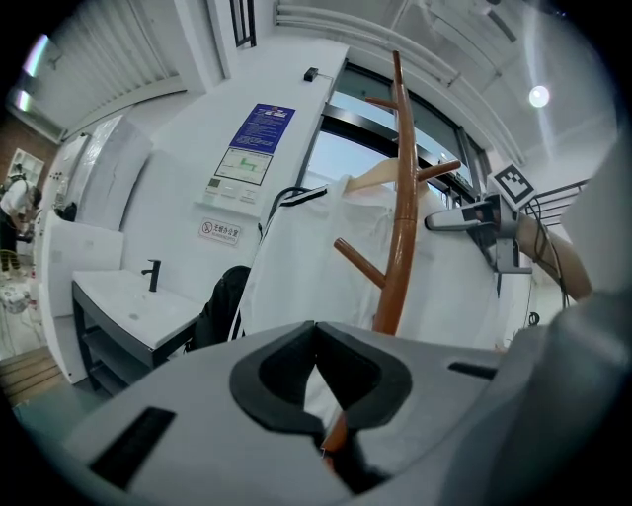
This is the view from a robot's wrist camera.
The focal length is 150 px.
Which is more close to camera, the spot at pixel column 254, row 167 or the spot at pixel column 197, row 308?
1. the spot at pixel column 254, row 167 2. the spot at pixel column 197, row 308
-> 2
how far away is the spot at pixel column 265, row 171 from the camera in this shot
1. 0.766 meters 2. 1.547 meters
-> 1
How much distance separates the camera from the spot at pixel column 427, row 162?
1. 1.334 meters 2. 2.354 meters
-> 1
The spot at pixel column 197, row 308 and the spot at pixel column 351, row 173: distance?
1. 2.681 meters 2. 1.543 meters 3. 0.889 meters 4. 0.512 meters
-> 2
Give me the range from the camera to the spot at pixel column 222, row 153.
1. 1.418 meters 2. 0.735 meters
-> 2
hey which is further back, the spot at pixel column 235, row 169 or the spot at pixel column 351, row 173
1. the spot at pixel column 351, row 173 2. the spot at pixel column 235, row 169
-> 1
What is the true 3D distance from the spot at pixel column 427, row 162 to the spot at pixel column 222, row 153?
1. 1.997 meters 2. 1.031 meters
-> 1
